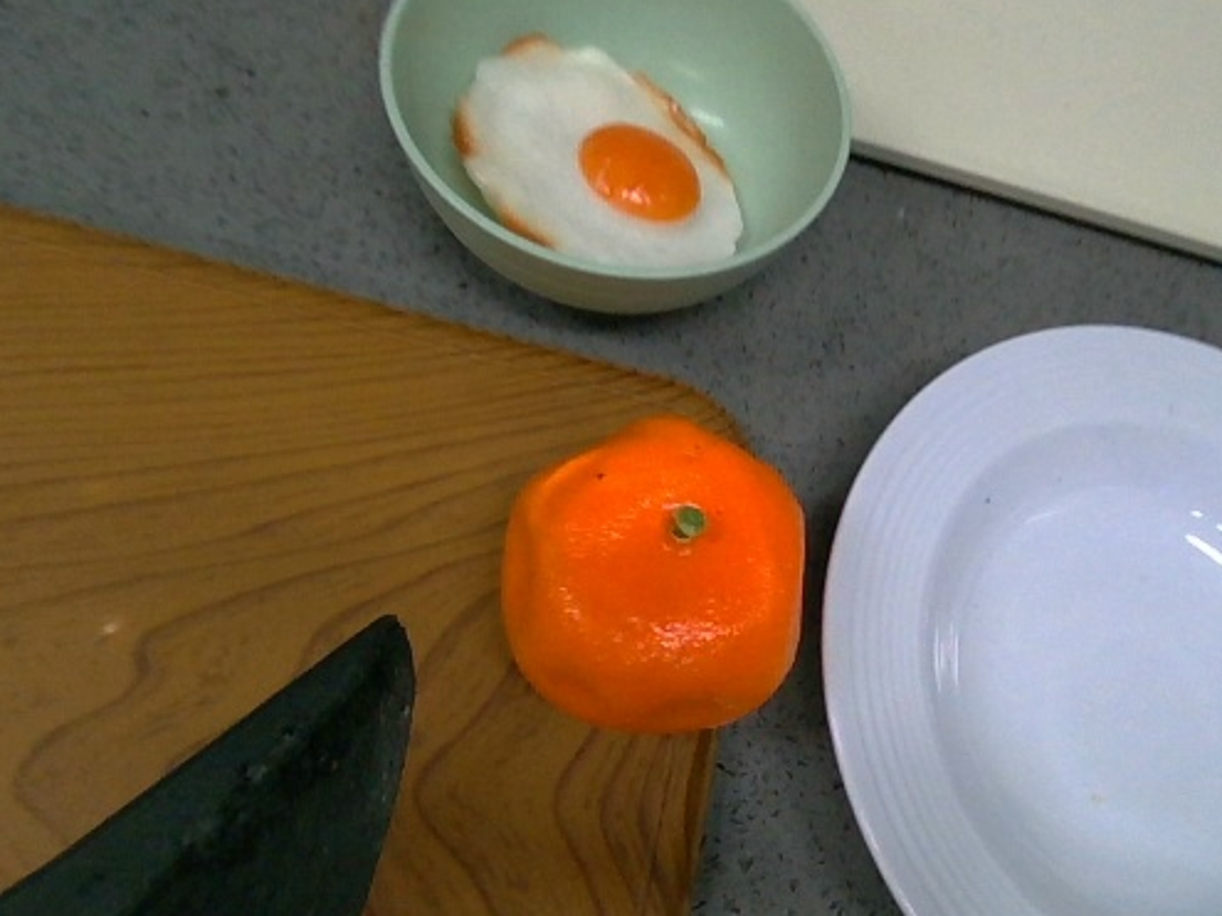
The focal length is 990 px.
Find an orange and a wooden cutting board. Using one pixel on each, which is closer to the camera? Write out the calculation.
Orange: at (652, 561), depth ≈ 20.9 cm
Wooden cutting board: at (208, 465), depth ≈ 25.4 cm
Compare the depths: 20.9 < 25.4
Closer: orange
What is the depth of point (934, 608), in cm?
27.3
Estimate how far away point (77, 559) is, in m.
0.237
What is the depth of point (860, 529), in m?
0.266
